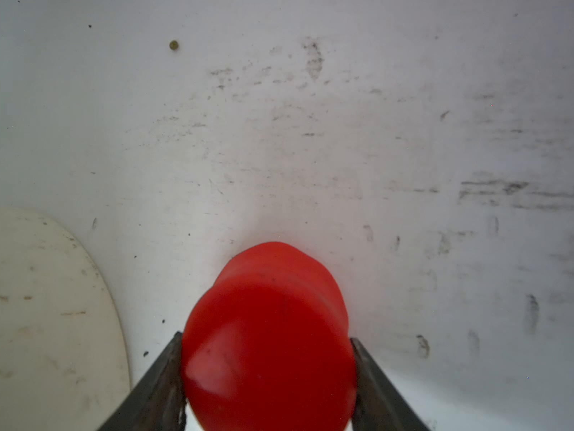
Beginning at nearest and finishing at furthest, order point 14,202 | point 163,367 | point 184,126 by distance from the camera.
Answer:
1. point 163,367
2. point 184,126
3. point 14,202

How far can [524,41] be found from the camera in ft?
0.341

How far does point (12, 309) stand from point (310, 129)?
147 millimetres

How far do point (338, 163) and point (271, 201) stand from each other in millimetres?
36

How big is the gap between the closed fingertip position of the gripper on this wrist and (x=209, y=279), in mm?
48

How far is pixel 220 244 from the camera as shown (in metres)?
0.124

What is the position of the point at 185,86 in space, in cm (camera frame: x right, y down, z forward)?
(-5.8, -6.9, 13.4)

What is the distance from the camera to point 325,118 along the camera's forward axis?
11.7 cm

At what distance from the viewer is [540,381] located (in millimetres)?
96

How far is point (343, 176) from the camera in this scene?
114 mm

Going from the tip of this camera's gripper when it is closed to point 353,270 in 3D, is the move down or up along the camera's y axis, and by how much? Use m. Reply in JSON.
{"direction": "up", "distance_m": 0.027}

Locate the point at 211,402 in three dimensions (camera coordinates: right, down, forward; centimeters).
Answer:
(-2.5, 5.6, 7.6)

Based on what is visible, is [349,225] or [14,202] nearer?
[349,225]

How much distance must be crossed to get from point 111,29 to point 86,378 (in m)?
0.190

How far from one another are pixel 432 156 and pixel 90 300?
0.587 ft

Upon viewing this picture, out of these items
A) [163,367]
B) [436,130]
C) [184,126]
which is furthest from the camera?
[184,126]

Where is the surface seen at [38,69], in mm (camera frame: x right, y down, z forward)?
(-180, -98, 160)

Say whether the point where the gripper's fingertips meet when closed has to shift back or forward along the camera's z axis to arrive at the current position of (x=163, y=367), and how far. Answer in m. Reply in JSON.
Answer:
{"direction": "back", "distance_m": 0.020}

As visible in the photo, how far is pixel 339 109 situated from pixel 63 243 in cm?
16.7

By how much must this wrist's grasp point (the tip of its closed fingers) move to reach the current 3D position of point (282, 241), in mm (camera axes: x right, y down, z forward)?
(5, -38, 22)

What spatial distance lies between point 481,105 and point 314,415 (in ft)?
0.412

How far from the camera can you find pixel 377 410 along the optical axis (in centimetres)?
7.0

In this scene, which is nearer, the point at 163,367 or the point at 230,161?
the point at 163,367

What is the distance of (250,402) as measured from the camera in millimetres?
75

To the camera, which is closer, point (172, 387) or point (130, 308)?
point (172, 387)

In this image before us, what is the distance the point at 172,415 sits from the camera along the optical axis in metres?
0.080

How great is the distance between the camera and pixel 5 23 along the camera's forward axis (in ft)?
0.560
